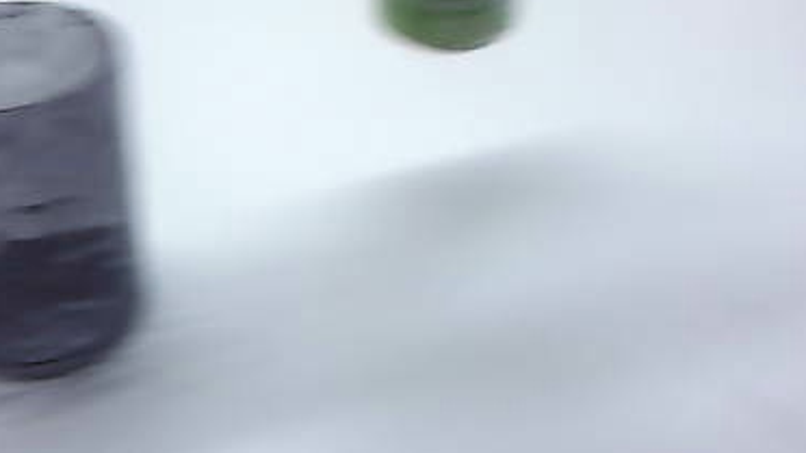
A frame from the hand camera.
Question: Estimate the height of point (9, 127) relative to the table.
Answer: 9.2 cm

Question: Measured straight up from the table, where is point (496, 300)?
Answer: 0.0 cm

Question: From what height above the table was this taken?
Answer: 23.1 cm

